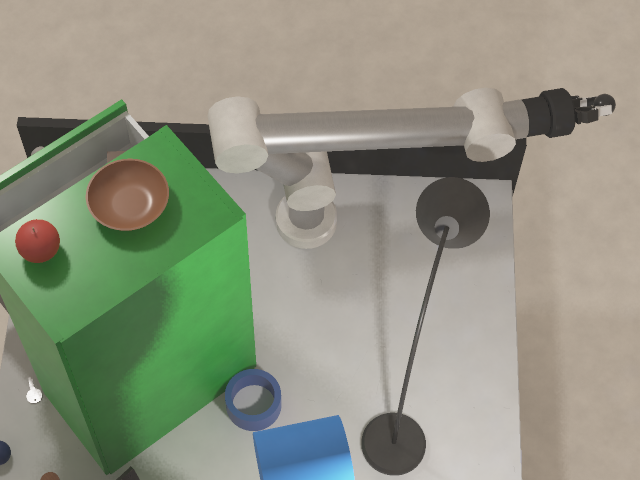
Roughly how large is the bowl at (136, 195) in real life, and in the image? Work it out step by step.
True size ≈ 11.8 cm
Endpoints: (86, 195), (168, 195)
Apparent size = 168 - 86 = 82 px
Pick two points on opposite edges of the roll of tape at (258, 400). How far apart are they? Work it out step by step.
True size ≈ 9.6 cm
Endpoints: (225, 400), (280, 400)
Apparent size = 280 - 225 = 55 px
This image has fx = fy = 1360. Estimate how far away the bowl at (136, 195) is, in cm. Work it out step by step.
Depth = focal length × true size / apparent size = 1360 × 11.8 / 82 = 195.7 cm
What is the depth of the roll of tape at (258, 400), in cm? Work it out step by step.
Depth = focal length × true size / apparent size = 1360 × 9.6 / 55 = 237.4 cm
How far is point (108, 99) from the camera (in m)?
3.511
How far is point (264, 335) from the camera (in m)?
2.494
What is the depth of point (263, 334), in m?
2.494
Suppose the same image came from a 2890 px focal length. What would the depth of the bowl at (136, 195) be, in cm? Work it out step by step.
Depth = focal length × true size / apparent size = 2890 × 11.8 / 82 = 415.9 cm
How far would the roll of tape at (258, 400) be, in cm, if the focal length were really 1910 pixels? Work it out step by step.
Depth = focal length × true size / apparent size = 1910 × 9.6 / 55 = 333.4 cm
